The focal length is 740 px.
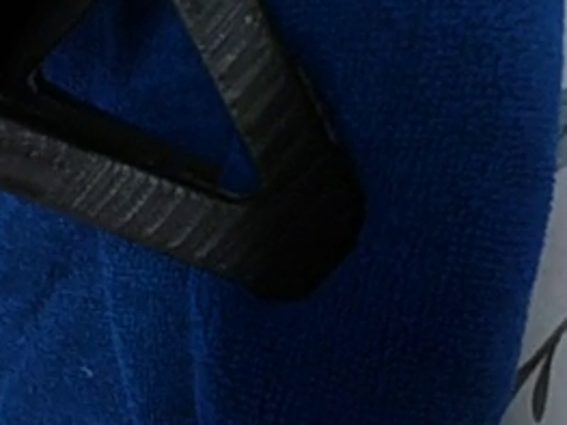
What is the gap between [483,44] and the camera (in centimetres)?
8.6

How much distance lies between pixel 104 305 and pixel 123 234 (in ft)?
0.171

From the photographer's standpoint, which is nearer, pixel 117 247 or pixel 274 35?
pixel 274 35

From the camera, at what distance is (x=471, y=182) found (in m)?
0.090

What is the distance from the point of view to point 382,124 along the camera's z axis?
9.0cm

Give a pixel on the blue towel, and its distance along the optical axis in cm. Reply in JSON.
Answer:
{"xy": [404, 102], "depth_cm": 8.9}

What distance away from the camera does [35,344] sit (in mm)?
156

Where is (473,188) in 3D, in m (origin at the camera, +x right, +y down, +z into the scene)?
(0.024, -0.003, 0.090)

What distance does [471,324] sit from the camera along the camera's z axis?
0.091 metres

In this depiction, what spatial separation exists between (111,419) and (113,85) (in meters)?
0.067

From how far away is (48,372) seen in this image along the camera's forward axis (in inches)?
6.04

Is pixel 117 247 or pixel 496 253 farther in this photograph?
pixel 117 247

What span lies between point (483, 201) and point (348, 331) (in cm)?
2.4

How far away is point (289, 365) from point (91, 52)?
8.4cm

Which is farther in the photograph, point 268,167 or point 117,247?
point 117,247

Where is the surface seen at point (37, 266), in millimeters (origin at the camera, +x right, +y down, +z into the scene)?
(-55, 13, 158)

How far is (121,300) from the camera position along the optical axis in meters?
0.136

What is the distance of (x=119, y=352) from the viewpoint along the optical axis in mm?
139
